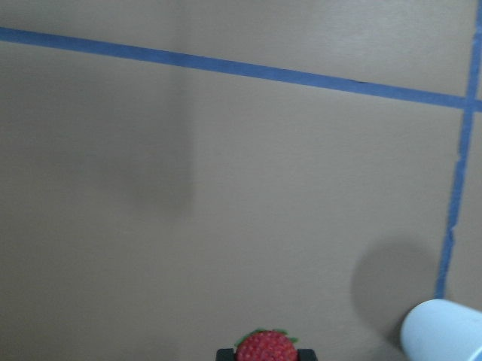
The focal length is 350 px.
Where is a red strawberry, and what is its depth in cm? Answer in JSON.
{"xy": [263, 345], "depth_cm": 15.3}
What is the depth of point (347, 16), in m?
0.276
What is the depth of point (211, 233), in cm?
27.4
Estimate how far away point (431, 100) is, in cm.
28.5
